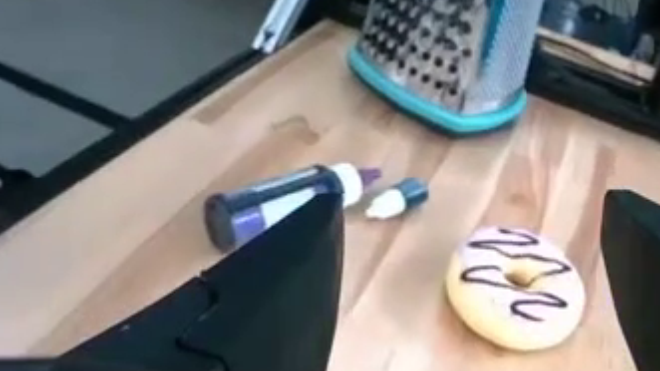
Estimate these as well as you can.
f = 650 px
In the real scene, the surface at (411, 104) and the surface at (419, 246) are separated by 145 mm, point to point.
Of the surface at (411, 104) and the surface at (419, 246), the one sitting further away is the surface at (411, 104).
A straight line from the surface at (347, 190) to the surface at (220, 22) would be 2256 mm long.
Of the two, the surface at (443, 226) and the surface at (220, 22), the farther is the surface at (220, 22).
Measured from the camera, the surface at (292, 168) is 465 mm away.
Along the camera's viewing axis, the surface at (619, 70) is 636 mm out.
